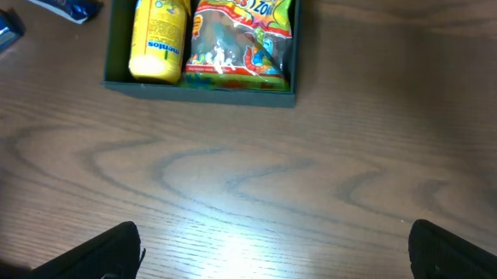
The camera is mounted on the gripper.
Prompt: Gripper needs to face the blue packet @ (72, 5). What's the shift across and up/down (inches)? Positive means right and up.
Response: (-9.9, +3.3)

